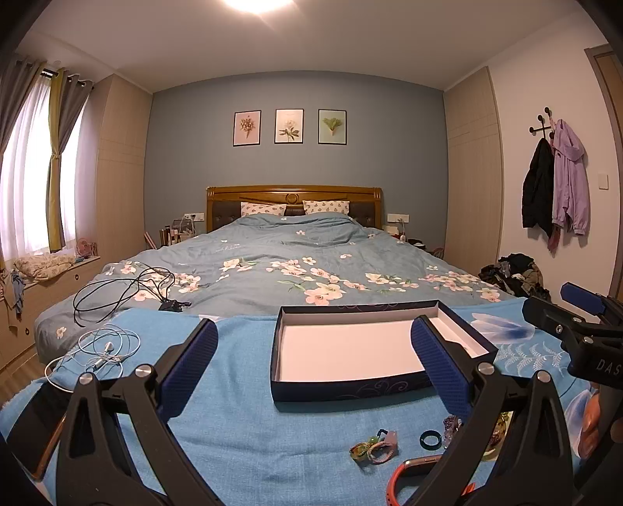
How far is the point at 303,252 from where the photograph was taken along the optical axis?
1199 mm

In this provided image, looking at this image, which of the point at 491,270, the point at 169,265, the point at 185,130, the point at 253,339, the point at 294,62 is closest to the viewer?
the point at 253,339

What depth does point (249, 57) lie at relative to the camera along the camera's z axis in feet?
5.766

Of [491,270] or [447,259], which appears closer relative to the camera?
[491,270]

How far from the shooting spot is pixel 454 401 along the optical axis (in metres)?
0.060

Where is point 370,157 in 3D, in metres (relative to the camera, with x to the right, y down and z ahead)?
(0.592, -0.984, 2.339)

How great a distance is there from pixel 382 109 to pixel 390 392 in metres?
2.721

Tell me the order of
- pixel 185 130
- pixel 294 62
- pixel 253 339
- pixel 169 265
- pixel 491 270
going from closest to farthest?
pixel 253 339, pixel 169 265, pixel 491 270, pixel 294 62, pixel 185 130

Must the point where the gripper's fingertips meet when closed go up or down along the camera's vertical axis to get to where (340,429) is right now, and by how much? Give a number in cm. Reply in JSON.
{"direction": "down", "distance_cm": 13.7}

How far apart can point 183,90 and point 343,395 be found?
3.235 metres

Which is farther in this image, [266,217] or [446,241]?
[446,241]

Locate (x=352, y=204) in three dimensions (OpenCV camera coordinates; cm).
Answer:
(37.5, -46.1, 228.8)

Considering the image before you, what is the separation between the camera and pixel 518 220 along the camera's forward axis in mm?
1381

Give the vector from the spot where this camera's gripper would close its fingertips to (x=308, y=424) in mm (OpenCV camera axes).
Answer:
(-6, 134, 60)

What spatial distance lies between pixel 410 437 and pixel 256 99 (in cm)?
281.2

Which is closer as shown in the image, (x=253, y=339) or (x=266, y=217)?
(x=253, y=339)

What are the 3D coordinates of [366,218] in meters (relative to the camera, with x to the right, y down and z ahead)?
(0.518, -0.332, 2.333)

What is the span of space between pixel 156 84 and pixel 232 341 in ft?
10.319

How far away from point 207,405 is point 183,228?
2.553 metres

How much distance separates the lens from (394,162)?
2.353m

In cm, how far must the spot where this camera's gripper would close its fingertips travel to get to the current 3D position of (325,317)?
27.7

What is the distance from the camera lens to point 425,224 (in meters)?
2.503

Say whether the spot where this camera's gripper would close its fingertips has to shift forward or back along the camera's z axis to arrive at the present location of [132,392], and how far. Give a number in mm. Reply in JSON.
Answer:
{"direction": "back", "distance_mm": 83}

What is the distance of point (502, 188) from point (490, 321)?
1.847 meters

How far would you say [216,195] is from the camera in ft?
7.565

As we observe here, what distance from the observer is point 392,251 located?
4.485 ft

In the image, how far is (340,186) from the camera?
2337 millimetres
